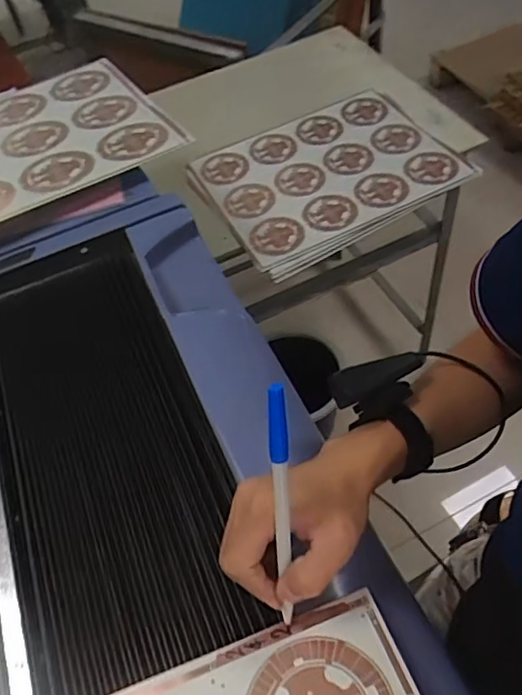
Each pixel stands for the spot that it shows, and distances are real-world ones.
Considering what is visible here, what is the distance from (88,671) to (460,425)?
327 mm

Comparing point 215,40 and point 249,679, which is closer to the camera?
point 249,679

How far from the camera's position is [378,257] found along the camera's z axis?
1145 millimetres

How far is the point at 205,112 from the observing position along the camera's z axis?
123.7 centimetres

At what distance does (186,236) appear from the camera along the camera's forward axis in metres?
0.632

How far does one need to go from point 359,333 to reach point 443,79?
4.562 feet

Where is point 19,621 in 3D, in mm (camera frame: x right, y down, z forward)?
(-171, 194, 397)

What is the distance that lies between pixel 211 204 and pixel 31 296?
453mm

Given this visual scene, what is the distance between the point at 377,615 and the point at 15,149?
673mm

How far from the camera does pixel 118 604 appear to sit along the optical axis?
40.9 centimetres

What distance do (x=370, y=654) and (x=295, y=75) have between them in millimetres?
1230

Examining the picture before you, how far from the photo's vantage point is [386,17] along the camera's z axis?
1864 millimetres

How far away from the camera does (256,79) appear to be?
1256mm

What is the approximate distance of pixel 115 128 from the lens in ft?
2.367

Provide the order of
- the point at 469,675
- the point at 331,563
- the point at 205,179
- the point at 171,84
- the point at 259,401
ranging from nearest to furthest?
1. the point at 331,563
2. the point at 469,675
3. the point at 259,401
4. the point at 205,179
5. the point at 171,84

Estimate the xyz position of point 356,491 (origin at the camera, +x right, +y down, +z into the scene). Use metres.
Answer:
(0.065, 0.098, 0.381)

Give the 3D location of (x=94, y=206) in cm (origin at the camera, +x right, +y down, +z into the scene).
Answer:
(-19.0, -16.1, 64.0)

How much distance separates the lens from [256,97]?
49.90 inches

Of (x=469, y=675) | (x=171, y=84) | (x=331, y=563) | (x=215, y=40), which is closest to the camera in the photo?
(x=331, y=563)

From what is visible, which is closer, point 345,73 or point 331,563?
point 331,563

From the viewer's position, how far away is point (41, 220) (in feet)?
2.086

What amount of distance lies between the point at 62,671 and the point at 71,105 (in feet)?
2.289

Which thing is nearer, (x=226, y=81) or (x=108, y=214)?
(x=108, y=214)
